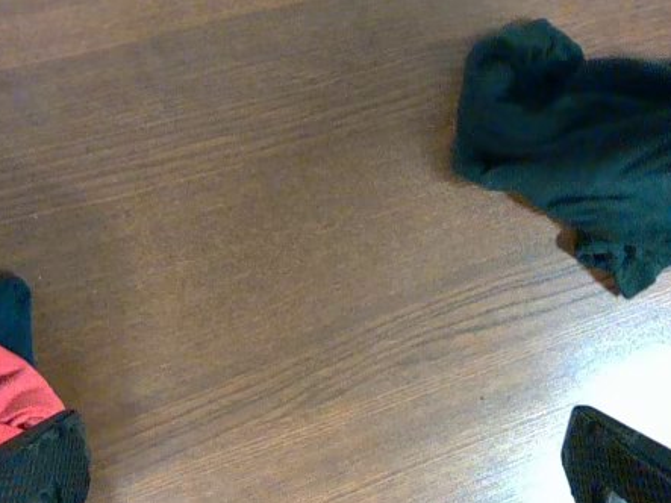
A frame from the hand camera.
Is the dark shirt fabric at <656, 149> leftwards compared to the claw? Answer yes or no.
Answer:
no
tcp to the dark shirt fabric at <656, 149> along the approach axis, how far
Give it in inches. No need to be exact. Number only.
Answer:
11
